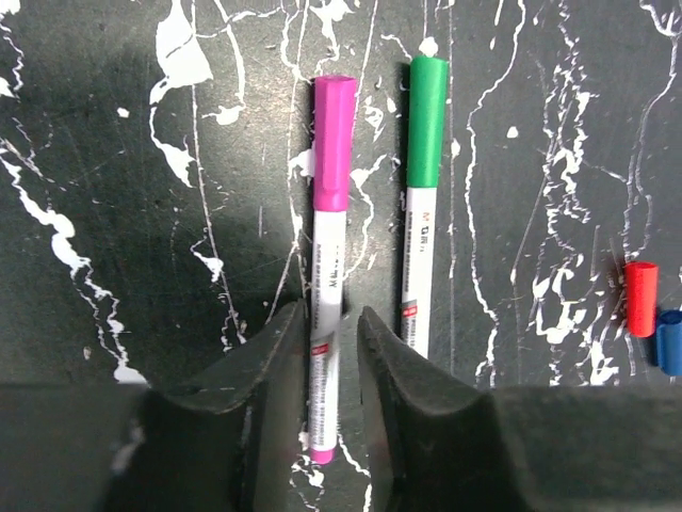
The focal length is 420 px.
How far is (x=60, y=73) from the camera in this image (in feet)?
0.352

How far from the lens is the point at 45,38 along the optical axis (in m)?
0.104

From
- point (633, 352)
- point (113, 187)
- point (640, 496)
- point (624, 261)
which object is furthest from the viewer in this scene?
point (633, 352)

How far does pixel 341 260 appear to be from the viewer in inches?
5.55

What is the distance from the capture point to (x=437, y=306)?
0.172 m

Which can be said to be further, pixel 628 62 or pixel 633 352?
pixel 633 352

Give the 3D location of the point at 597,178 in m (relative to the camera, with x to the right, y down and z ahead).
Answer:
(0.117, -0.036, 0.184)

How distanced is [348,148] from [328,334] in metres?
0.063

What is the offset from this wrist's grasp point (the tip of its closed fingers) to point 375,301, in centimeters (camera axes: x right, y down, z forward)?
(1.8, -0.3, 1.2)

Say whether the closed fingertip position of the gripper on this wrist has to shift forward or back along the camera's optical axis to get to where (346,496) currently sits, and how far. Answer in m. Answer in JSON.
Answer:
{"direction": "forward", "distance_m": 0.035}

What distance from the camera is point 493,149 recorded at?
161mm

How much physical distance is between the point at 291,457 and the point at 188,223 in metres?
0.079

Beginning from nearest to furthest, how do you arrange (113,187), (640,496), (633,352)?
(640,496), (113,187), (633,352)

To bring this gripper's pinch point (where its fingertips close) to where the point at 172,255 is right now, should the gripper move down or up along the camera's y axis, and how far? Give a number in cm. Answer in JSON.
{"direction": "up", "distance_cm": 2.0}

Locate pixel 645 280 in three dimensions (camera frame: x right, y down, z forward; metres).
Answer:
(0.150, 0.010, 0.200)

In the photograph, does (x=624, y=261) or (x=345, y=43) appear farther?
(x=624, y=261)

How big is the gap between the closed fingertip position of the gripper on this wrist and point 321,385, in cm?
2.8

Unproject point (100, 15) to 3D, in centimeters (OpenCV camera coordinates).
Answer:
(-6.0, -6.3, 10.7)

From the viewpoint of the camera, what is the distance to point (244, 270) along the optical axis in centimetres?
13.9

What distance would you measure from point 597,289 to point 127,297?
0.208 metres

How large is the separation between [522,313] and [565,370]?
0.170ft

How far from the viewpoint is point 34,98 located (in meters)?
0.107

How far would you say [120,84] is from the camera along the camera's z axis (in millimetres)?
113

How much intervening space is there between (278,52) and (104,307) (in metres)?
0.093

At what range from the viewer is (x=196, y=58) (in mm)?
117

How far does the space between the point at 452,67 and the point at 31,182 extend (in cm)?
13.6

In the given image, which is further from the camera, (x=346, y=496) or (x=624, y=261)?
(x=624, y=261)
